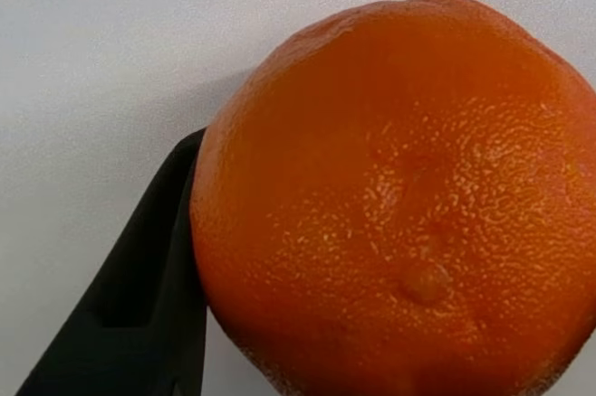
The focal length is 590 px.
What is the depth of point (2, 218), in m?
0.137
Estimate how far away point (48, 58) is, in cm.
13.4
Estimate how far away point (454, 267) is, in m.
0.071
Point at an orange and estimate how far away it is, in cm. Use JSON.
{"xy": [414, 186], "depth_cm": 7.1}
